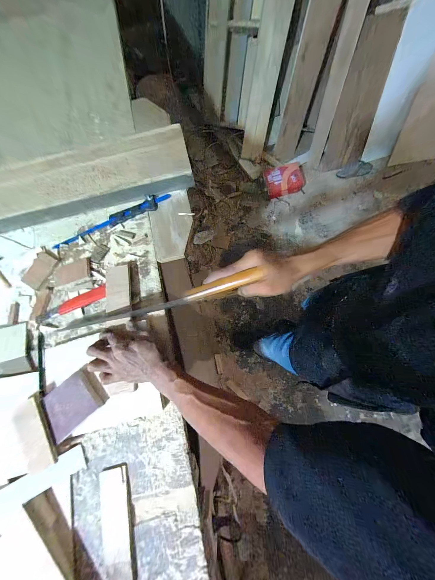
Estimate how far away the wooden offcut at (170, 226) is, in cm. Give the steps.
Edges: (172, 195), (184, 257)
True size: about 15.0 cm
Size in pixels = sqrt((184 - 172)^2 + (257 - 195)^2) = 63 px
Focal length: about 200 px
Distance from the camera = focal length * true size / size in pixels = 200 * 15.0 / 63 = 47.6 cm
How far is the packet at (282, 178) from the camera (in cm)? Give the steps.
Edges: (265, 185), (304, 175)
True size: about 26.7 cm
Size in pixels = sqrt((304 - 265)^2 + (185 - 175)^2) = 40 px
Distance from the camera = focal length * true size / size in pixels = 200 * 26.7 / 40 = 133.5 cm
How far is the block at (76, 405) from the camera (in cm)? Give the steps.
Edges: (50, 426), (103, 386)
True size: about 12.1 cm
Size in pixels = sqrt((103 - 50)^2 + (426 - 386)^2) = 66 px
Distance from the camera = focal length * true size / size in pixels = 200 * 12.1 / 66 = 36.7 cm
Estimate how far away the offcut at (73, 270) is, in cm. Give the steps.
Edges: (52, 275), (89, 268)
True size: about 8.7 cm
Size in pixels = sqrt((89 - 52)^2 + (275 - 268)^2) = 38 px
Distance from the camera = focal length * true size / size in pixels = 200 * 8.7 / 38 = 45.8 cm
